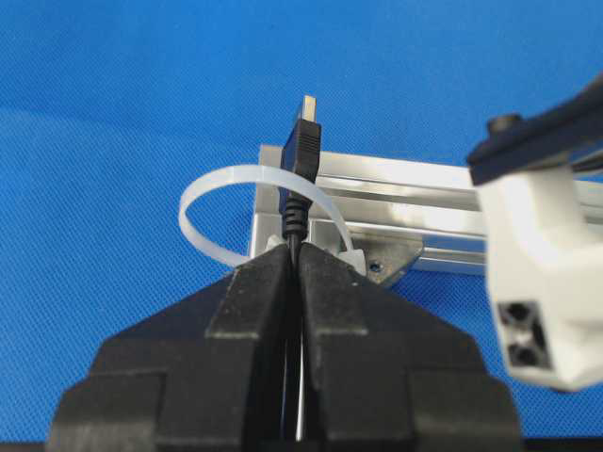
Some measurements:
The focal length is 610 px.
nearer the camera, the surface at (x=65, y=377) or the surface at (x=276, y=58) = surface at (x=65, y=377)
the surface at (x=490, y=169) z-depth (cm) = 8.9
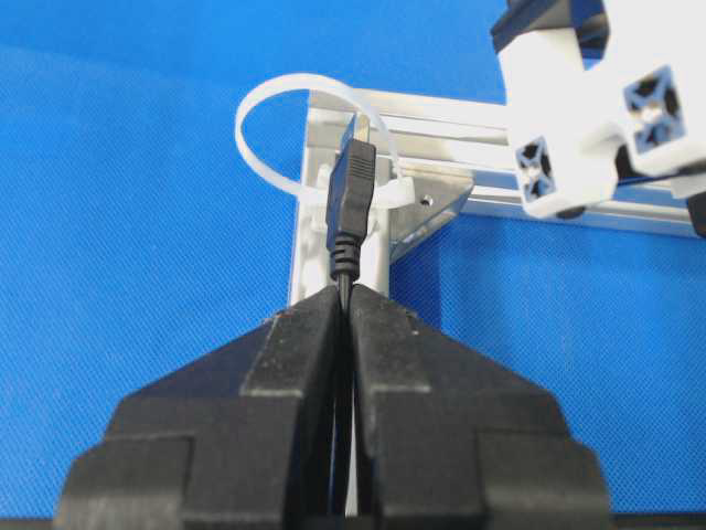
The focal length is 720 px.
nearer the camera, the surface at (x=526, y=507) or the surface at (x=72, y=404) = surface at (x=526, y=507)
the black plug seen at (x=351, y=203) z-depth (cm) = 16.1
